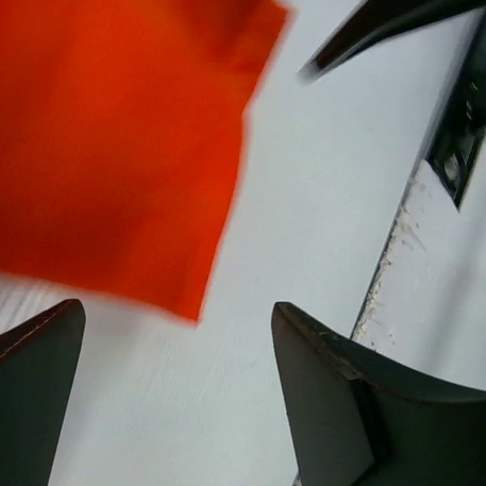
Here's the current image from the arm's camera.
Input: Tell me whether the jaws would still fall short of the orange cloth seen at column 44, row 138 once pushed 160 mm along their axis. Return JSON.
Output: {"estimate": false}
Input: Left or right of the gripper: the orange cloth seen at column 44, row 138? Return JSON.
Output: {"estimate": "left"}
